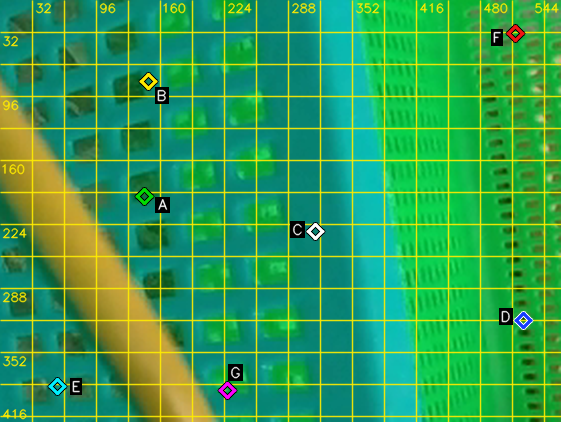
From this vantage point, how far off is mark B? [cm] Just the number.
16.5
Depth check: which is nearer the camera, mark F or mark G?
mark G
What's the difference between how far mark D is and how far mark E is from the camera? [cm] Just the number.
20.7
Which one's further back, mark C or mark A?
mark A
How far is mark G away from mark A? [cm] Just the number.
4.5
